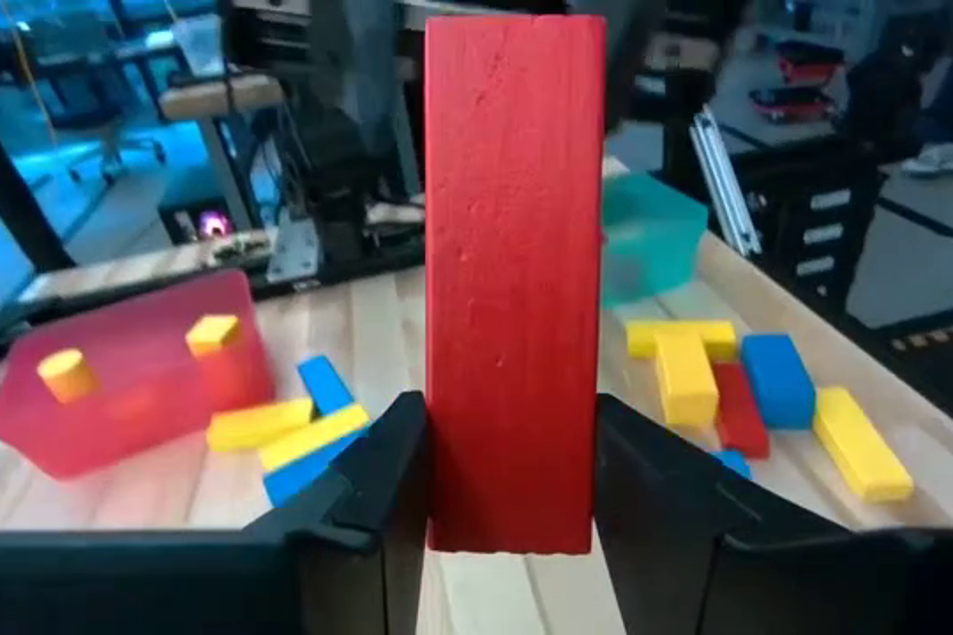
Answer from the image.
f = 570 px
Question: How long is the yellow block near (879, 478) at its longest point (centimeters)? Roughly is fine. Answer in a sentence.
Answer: My estimate is 7 centimeters.

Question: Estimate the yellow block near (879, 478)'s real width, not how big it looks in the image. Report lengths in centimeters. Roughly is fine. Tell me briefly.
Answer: 3 centimeters or so.

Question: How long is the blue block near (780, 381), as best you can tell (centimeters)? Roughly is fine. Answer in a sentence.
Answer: I'd say 7 centimeters.

